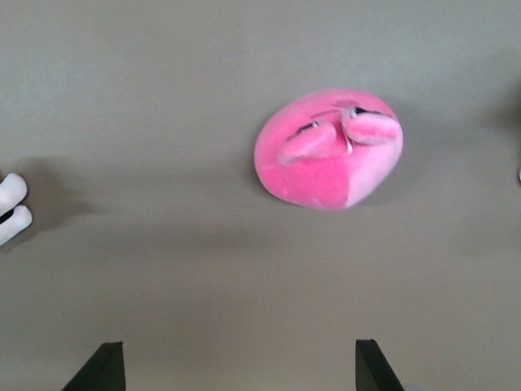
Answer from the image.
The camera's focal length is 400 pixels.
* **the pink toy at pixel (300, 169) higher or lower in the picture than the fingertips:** Higher.
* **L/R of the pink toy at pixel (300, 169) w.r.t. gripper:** Right.
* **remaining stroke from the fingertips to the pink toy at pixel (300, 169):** 0.30 m.
